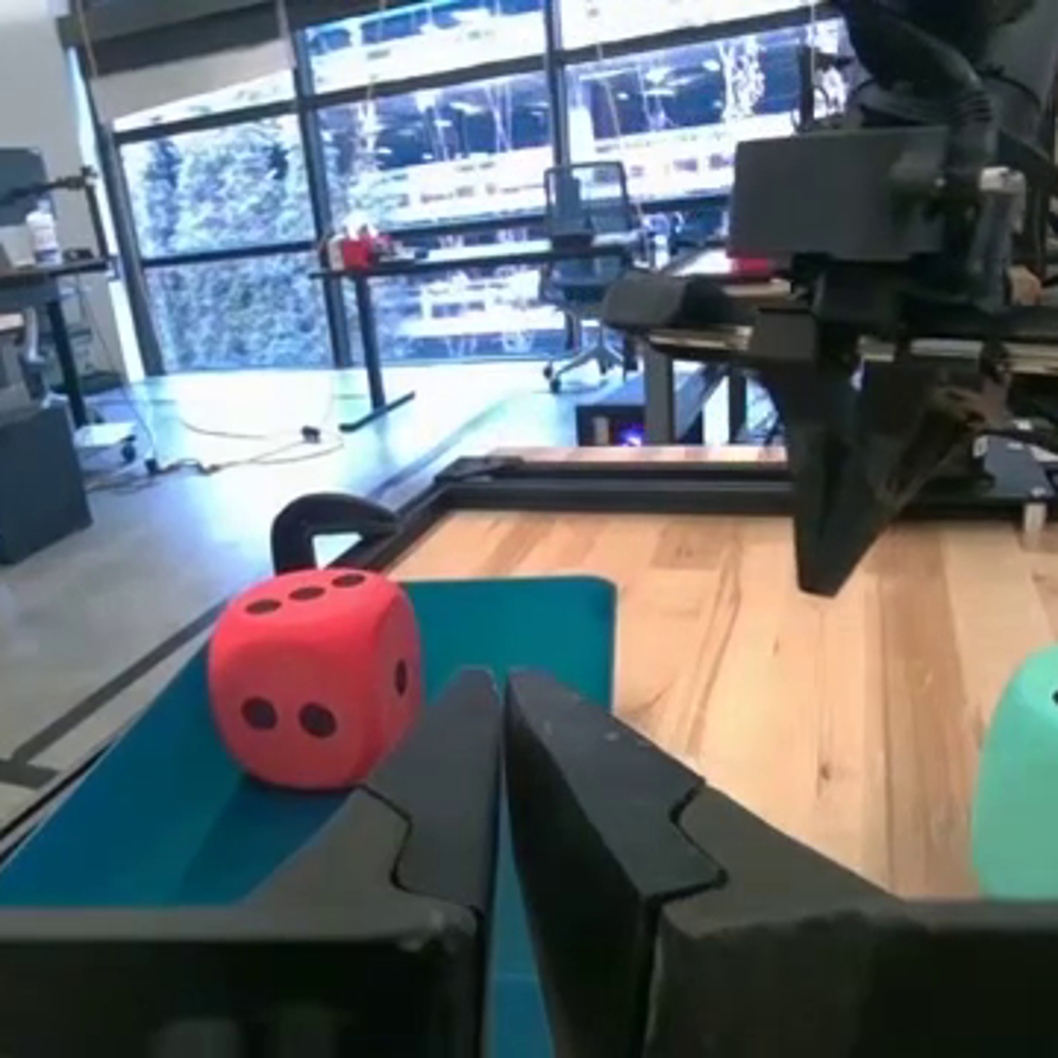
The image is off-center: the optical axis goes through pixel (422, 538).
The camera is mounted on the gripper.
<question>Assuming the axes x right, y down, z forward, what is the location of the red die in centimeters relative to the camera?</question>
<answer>(-4.3, 5.9, 40.5)</answer>
